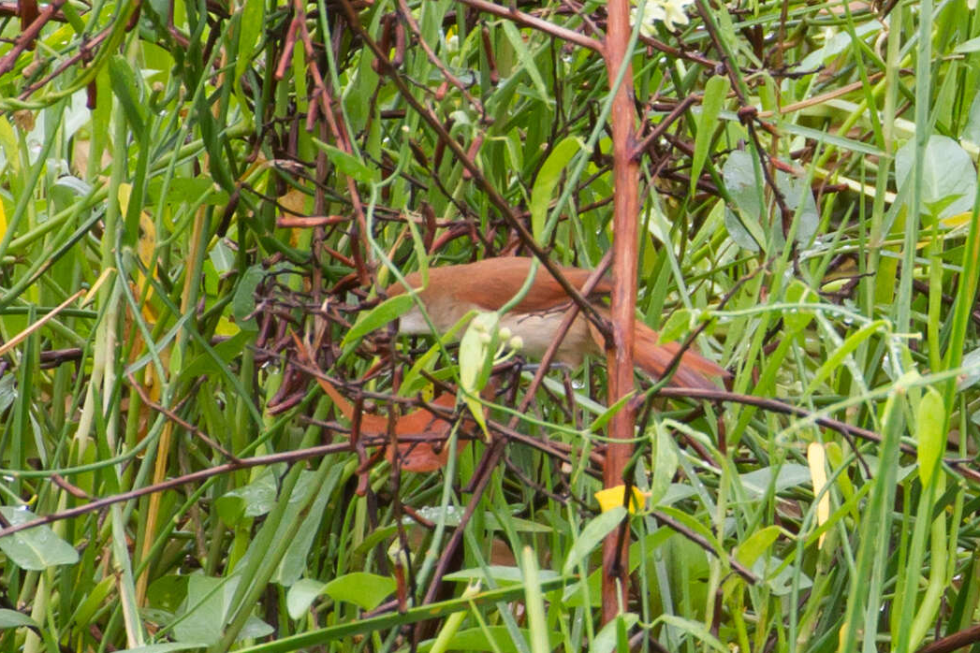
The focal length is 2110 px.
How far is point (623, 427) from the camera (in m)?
0.604
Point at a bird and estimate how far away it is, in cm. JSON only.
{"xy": [538, 315], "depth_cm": 85.2}
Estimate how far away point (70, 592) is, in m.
0.724
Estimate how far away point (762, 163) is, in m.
0.725
